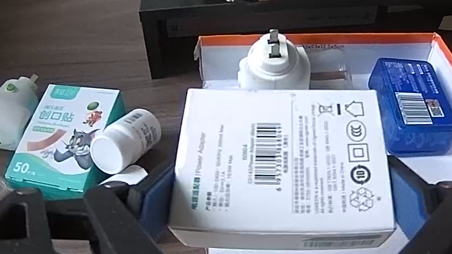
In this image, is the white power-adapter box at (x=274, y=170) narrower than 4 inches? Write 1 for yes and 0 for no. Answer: 1
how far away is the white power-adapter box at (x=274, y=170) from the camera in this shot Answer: 5.3 inches
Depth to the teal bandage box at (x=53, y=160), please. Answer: 9.7 inches
